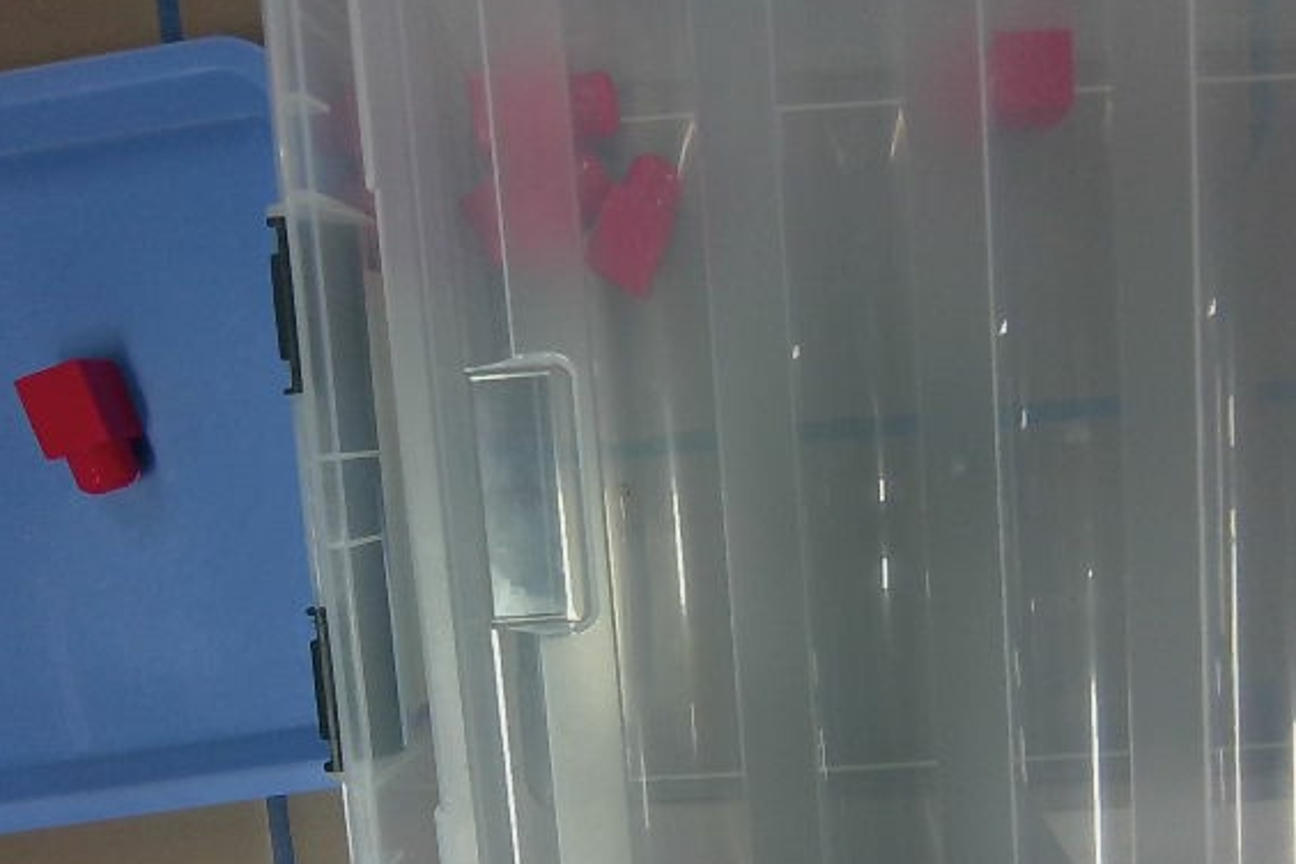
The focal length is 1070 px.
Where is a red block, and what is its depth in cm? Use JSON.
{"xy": [76, 419], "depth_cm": 46.6}
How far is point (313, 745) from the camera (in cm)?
50.1
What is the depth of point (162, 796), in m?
0.49
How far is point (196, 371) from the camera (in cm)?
49.2
